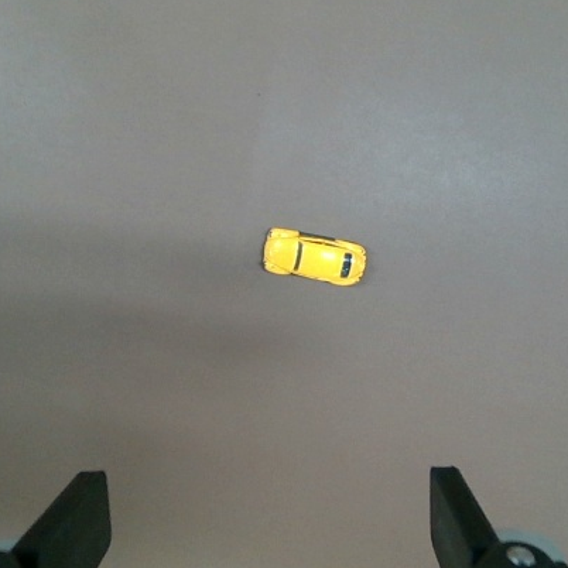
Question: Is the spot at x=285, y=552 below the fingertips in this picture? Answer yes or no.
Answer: Yes.

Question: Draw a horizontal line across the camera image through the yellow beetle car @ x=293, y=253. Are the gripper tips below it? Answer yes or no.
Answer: Yes.

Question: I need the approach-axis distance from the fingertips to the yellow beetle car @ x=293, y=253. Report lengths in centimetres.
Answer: Around 38.8 centimetres.

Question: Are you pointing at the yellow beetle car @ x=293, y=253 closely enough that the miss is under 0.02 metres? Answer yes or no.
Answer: No.

